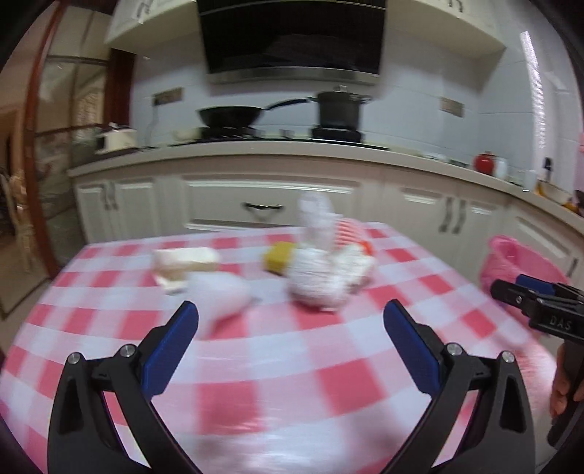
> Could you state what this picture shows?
The picture shows an open two-fingered gripper in front of a checked table with several items on it, in a kitchen with white cabinets.
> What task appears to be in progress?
The gripper appears to be open and facing the items on the table, possibly in preparation for picking one up.
> How far off is the wok located at (234,116) from the black pot located at (338,109), in centimetres?
41.9 cm
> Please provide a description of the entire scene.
The view is of a kitchen with a table covered in a pink-and-white checked pattern, on which several white bag-like items and a small yellow item rest. Behind the table, a counter with white cabinets holds dark cookware beneath a black range hood. Two dark gripper fingers with blue inner surfaces extend into the foreground, and a person's hand beside a black device is partly visible at the right edge.
